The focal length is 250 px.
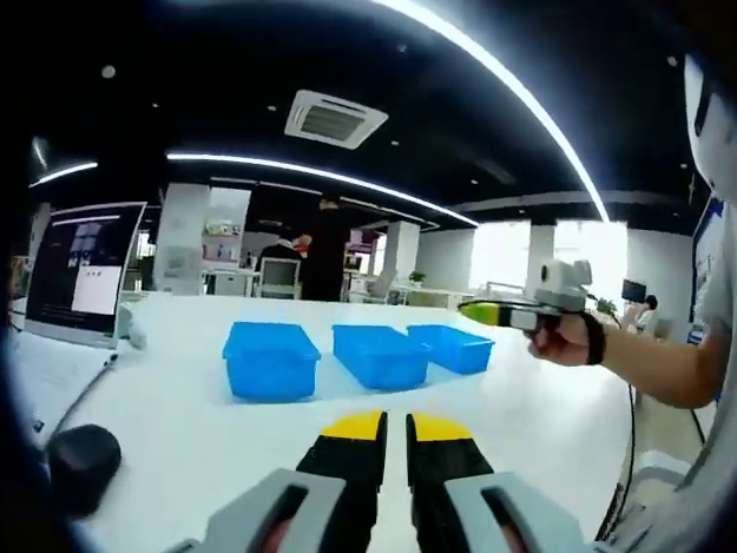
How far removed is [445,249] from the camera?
5.02m

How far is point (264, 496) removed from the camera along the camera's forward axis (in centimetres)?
4.1

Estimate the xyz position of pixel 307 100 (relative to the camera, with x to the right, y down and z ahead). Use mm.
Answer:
(-612, -1674, 1877)

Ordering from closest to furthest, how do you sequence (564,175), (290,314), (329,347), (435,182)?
(329,347) < (290,314) < (564,175) < (435,182)

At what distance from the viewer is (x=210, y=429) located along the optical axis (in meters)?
0.17

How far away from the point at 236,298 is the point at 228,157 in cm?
339.3

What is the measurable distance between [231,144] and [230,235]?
1429 mm

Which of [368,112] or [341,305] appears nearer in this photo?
[341,305]

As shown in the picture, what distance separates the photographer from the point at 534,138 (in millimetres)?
2006

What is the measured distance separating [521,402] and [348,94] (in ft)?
8.33

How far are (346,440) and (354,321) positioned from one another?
719mm

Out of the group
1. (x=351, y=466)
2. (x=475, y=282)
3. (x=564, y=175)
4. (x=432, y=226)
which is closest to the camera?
(x=351, y=466)

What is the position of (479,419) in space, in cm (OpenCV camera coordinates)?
(13.2, 17.1, 24.3)

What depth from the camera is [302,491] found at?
0.05 meters

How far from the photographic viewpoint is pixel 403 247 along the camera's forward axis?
4962 millimetres

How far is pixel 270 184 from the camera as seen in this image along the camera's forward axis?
458.0 centimetres

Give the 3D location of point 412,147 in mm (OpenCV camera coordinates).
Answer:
(531, -1689, 2905)

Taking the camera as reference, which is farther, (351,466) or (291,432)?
(291,432)

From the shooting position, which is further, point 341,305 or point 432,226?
point 432,226

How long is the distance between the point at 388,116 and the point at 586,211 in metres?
3.69

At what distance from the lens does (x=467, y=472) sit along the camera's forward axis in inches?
2.28

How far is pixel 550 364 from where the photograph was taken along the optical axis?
45.2 centimetres

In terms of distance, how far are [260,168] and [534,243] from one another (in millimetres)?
5336
